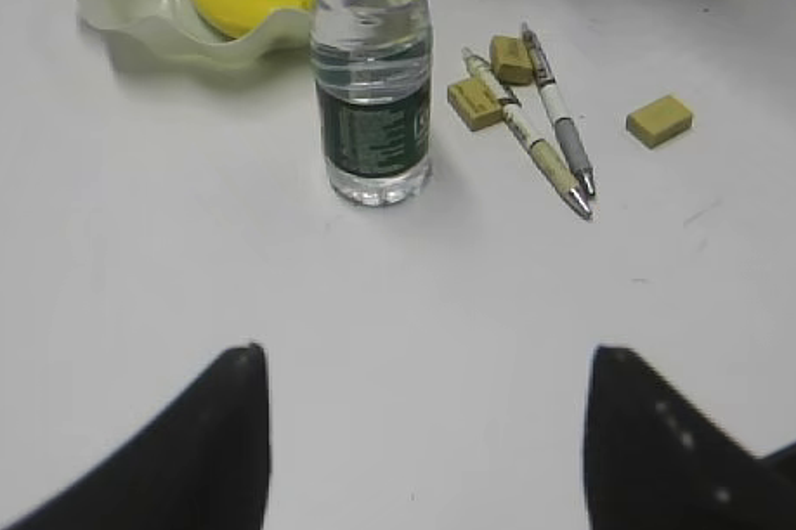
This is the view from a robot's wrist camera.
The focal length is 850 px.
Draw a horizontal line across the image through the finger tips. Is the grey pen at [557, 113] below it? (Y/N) N.
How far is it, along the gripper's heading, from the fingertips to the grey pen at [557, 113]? Something like 38.1 cm.
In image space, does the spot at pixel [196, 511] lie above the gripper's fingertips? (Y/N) N.
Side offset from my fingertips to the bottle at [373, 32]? It comes to 1.9 cm left.
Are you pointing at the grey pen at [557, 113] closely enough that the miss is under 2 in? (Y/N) N
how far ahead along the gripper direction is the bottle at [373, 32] The bottle at [373, 32] is 27.1 cm ahead.
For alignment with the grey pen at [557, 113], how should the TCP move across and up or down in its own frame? Shift 8.3 cm right and 6.8 cm down.
